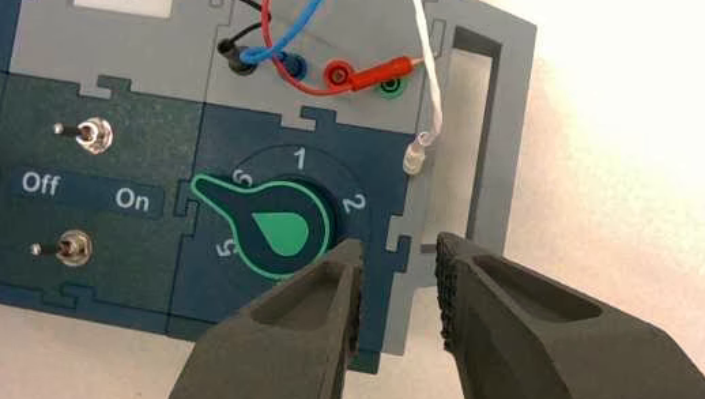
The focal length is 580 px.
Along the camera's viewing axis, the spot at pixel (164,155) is 268 millimeters out.
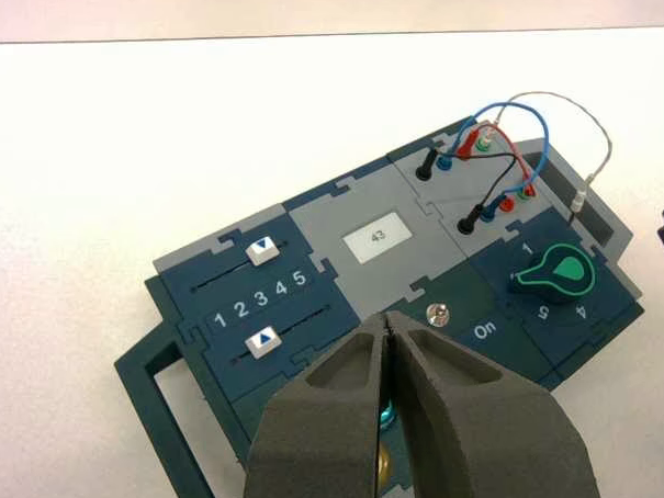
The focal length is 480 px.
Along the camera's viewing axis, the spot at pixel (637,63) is 590 millimeters out.
